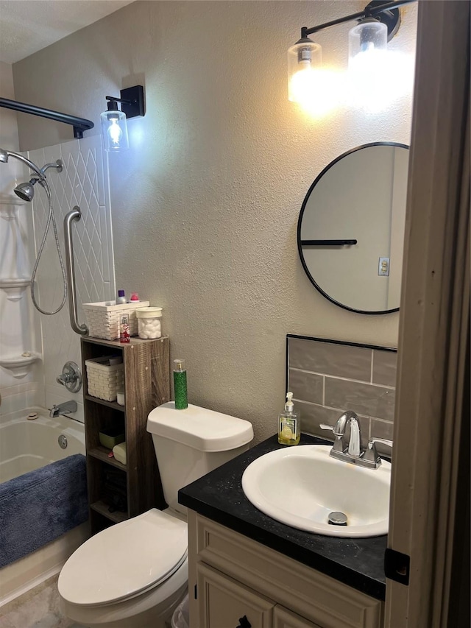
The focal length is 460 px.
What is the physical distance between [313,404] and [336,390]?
0.11 m

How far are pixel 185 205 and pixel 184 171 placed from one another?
0.45 feet

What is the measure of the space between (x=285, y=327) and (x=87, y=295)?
4.05 feet

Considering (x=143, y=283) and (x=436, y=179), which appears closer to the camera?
(x=436, y=179)

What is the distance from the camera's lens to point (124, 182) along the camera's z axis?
2129 millimetres

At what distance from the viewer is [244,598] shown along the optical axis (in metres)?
1.17

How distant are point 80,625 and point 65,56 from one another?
8.57 feet

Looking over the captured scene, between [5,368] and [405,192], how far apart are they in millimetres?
2389

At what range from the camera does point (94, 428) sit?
2.10 m

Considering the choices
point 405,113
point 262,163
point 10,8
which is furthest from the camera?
point 10,8

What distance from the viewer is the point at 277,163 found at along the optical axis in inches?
62.9

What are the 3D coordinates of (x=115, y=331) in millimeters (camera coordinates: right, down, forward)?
(-515, 76, 1969)

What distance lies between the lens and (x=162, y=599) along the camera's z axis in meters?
1.47

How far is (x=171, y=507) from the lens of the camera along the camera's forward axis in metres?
1.82

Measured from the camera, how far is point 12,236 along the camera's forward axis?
266 cm

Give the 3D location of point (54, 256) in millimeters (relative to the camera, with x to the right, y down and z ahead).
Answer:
(-1024, -324, 2580)

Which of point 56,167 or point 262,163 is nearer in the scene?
point 262,163

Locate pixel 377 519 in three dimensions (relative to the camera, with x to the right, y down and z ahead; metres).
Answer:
(0.39, 0.56, 1.25)

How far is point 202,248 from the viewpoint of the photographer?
1868mm

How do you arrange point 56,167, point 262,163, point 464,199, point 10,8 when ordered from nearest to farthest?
point 464,199, point 262,163, point 10,8, point 56,167

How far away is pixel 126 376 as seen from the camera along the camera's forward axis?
186 cm

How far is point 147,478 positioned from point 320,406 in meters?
0.87

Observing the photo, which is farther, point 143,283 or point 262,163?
point 143,283
